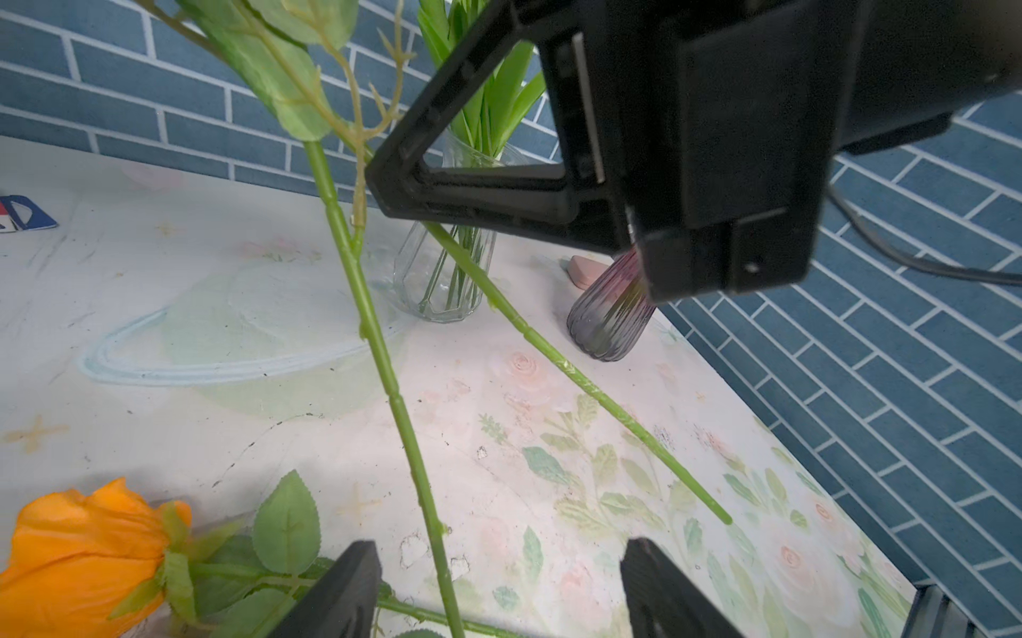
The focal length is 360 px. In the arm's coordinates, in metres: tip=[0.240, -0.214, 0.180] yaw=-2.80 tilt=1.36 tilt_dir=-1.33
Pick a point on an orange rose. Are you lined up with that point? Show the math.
Orange rose: pixel (87, 543)
Going straight down, the gripper lands: below the image
Error right in the image ≈ -0.135 m
Error up in the image ≈ 0.024 m
Image right, in the arm's axes = (cos(yaw), sin(yaw)) = (cos(-2.80), sin(-2.80)) = (-0.942, -0.335)
Image up, in the arm's axes = (-sin(yaw), cos(yaw)) = (0.335, -0.942)
Move = error right × image right + error up × image up = -0.135 × (-0.942, -0.335) + 0.024 × (0.335, -0.942) = (0.135, 0.023) m
Goal = tip + move = (0.240, -0.214) + (0.135, 0.023) = (0.375, -0.191) m
Length of the move = √(0.135² + 0.023²) = 0.137 m
Lined up (within 0.02 m)? 0.137 ≥ 0.02, so no
